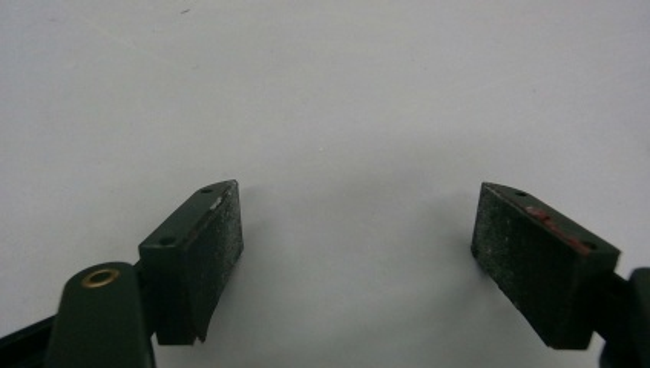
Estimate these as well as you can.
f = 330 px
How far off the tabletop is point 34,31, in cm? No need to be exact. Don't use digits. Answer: zero centimetres
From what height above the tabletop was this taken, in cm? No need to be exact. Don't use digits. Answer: eleven centimetres
